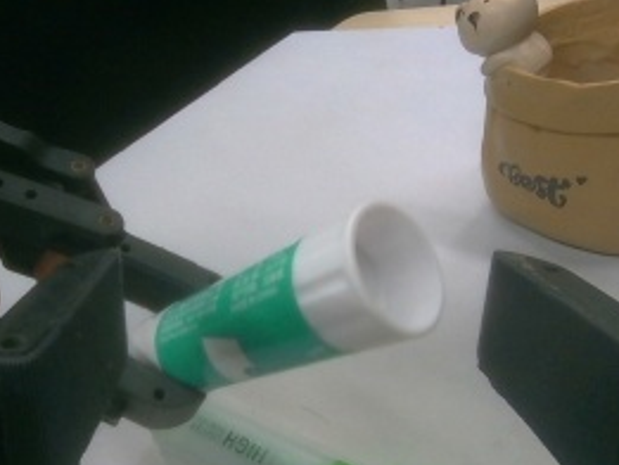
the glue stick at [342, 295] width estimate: 2.2 cm
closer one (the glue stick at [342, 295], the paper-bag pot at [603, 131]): The glue stick
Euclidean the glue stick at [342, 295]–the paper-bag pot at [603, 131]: 14.0 cm
